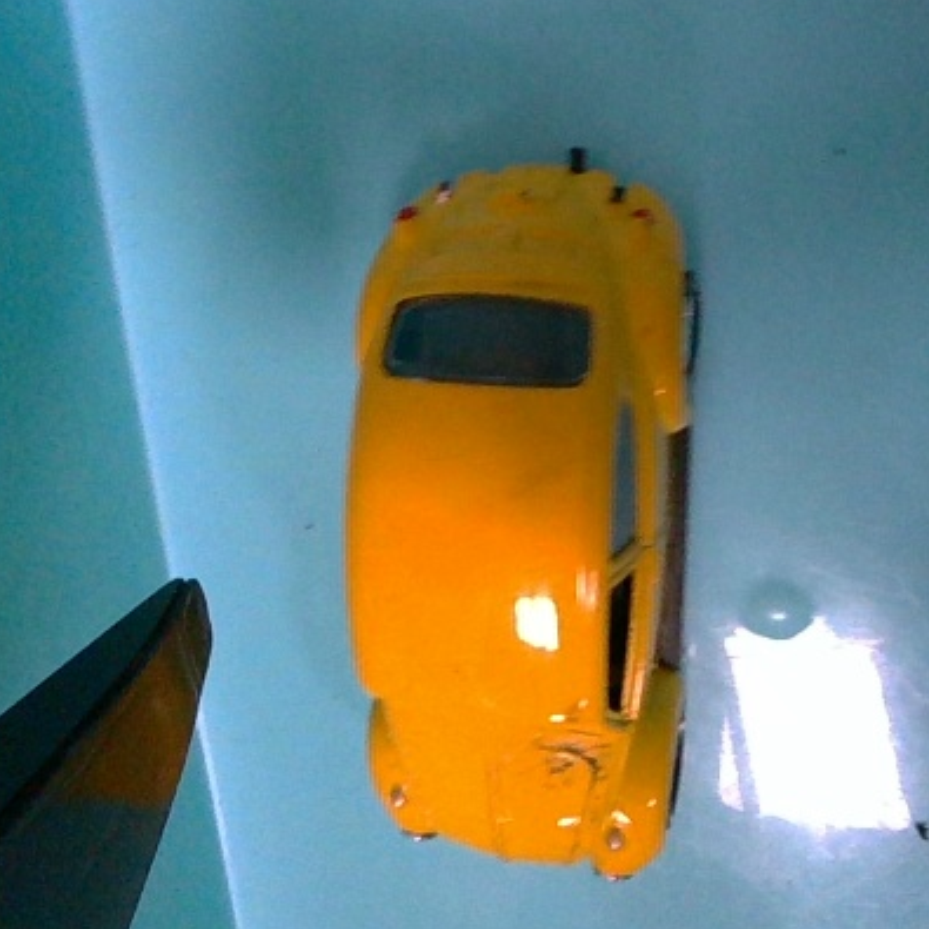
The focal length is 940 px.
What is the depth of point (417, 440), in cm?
10.7
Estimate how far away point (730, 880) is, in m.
0.155
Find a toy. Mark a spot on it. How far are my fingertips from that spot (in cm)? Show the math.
Where the fingertips would meet: pixel (577, 587), depth ≈ 10.2 cm
Toy: pixel (518, 504), depth ≈ 10.3 cm
Ahead = object depth - fingertip depth = 10.3 - 10.2 = 0.1 cm
Right of the fingertips ≈ -0.6 cm
Down from the fingertips ≈ -0.9 cm
Distance = sqrt(ahead^2 + right^2 + down^2) = sqrt(0.1^2 + (-0.6)^2 + (-0.9)^2) = 1.1 cm
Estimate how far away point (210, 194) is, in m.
0.153
